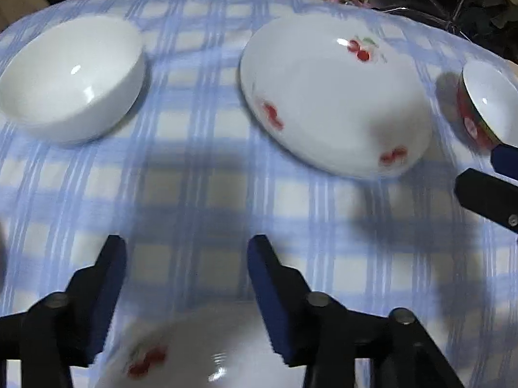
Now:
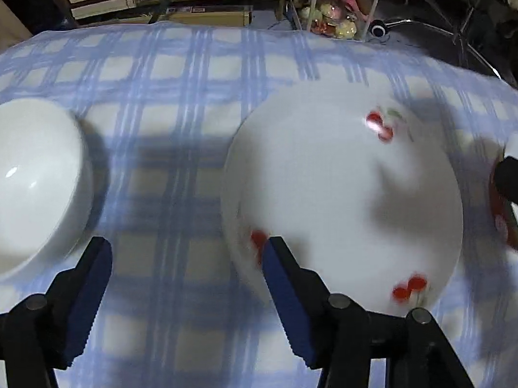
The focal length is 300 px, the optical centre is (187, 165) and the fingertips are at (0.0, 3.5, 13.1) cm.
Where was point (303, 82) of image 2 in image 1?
[297, 15]
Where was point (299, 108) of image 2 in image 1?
[292, 30]
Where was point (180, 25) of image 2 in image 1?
out of view
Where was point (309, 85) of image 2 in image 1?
[299, 16]
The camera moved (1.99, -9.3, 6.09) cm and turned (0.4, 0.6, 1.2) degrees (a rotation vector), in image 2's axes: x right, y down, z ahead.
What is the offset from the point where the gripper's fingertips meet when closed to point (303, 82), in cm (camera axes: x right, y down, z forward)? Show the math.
Match in image 1: (297, 15)
Lens distortion: too large to triangulate
Depth ≈ 21.2 cm
Right of the camera ≈ 8.9 cm
Down from the camera ≈ -6.4 cm
Offset = (right, down, depth) − fingertips = (8.9, -6.4, 21.2) − (0.0, 3.5, 13.1) = (8.9, -9.9, 8.1) cm
Between the fingers? no
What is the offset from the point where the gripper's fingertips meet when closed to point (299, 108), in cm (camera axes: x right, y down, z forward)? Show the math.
Match in image 1: (292, 30)
Lens distortion: too large to triangulate
Depth ≈ 21.8 cm
Right of the camera ≈ 8.6 cm
Down from the camera ≈ -4.4 cm
Offset = (right, down, depth) − fingertips = (8.6, -4.4, 21.8) − (0.0, 3.5, 13.1) = (8.6, -7.9, 8.7) cm
Between the fingers? no
